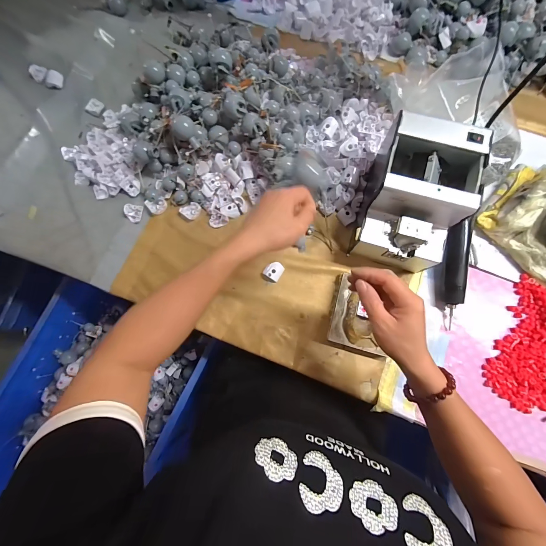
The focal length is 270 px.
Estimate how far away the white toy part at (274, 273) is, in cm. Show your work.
Edges: (279, 262), (267, 281)
Real size ≈ 3.9 cm
Size in pixels = √((279 − 267)² + (281 − 262)²) = 22 px
Depth = focal length × real size / size in pixels = 270 × 3.9 / 22 = 47.9 cm
